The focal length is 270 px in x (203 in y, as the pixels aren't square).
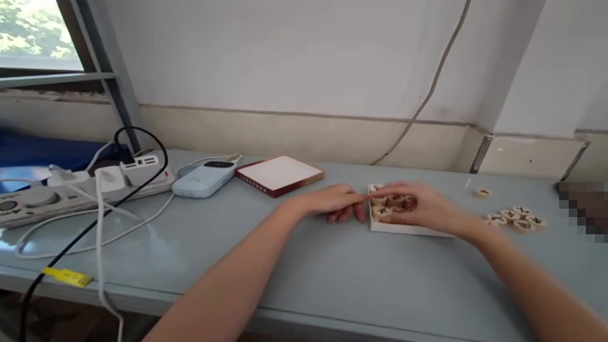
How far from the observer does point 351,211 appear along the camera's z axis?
408 mm

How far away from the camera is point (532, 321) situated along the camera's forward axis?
0.807 ft

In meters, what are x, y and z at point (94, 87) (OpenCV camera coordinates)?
(-0.499, -0.269, 0.665)

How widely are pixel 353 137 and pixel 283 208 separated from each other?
13.35 inches

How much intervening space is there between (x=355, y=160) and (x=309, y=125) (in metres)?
0.152

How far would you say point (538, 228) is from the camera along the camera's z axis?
0.369 meters

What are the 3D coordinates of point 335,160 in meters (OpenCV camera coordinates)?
(0.077, -0.036, 0.636)

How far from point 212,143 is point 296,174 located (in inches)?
12.32

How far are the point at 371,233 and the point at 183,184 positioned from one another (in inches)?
12.28

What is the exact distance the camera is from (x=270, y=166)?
533mm

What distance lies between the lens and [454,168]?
1.971ft

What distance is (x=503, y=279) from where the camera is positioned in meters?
0.271

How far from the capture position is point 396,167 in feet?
2.022

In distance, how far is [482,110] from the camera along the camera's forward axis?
0.533 meters

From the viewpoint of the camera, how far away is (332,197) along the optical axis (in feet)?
1.214

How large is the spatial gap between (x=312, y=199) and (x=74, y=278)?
277mm

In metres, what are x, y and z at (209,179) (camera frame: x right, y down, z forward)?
(-0.157, 0.016, 0.475)
